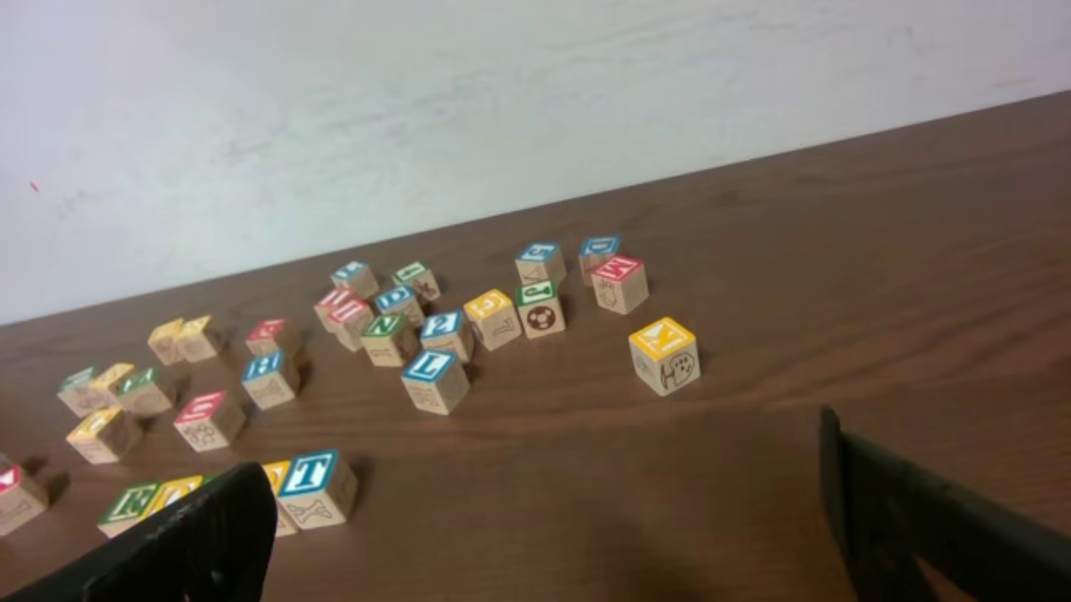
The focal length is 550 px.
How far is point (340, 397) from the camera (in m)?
0.41
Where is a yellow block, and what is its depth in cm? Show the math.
Location: (663, 335)
Edges: (641, 349), (682, 327)
Apparent size = sqrt((682 - 641)**2 + (349 - 327)**2) = 47 px
Physical size ~ 2.9 cm
Depth = focal length * physical size / apparent size = 550 * 2.9 / 47 = 33.9 cm
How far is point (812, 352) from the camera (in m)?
0.32
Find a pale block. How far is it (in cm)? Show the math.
Location: (210, 420)
Edges: (190, 401), (232, 442)
Apparent size = sqrt((232 - 190)**2 + (442 - 401)**2) = 59 px
Physical size ~ 4.5 cm
Depth = focal length * physical size / apparent size = 550 * 4.5 / 59 = 41.9 cm
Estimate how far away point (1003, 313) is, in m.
0.31
